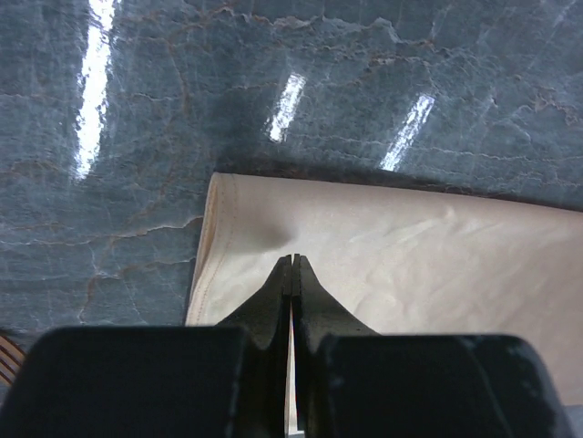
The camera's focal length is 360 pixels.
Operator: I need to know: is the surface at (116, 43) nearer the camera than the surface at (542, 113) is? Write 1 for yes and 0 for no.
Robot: 1
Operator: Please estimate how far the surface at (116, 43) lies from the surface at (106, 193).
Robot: It's about 0.057 m.
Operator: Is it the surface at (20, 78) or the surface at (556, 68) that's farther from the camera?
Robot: That's the surface at (556, 68).
